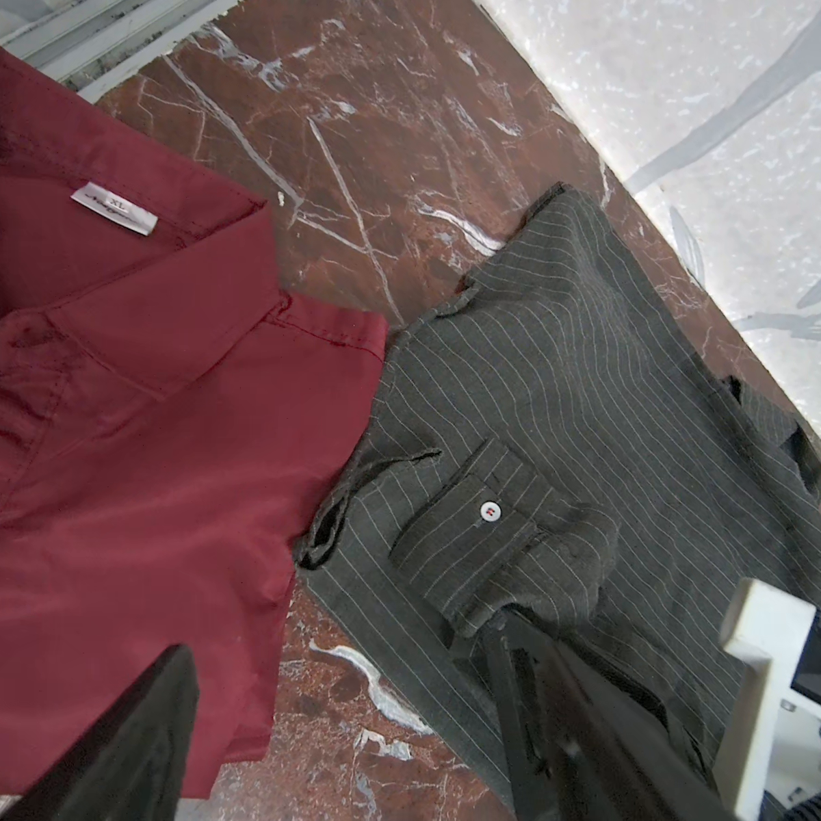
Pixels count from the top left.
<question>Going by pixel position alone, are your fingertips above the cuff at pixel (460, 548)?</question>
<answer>No.</answer>
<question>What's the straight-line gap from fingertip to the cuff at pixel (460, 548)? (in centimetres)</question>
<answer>That's about 16.9 centimetres.</answer>
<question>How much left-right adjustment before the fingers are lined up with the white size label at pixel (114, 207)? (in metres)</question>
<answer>0.115 metres left.</answer>
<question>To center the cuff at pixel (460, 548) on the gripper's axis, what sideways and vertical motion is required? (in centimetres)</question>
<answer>Move the gripper 5.3 centimetres right and 9.0 centimetres down.</answer>
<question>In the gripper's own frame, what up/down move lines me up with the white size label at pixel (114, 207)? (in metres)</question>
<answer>It's 0.070 metres up.</answer>
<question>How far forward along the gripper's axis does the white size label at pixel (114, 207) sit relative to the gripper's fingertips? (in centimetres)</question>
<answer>About 17.1 centimetres.</answer>
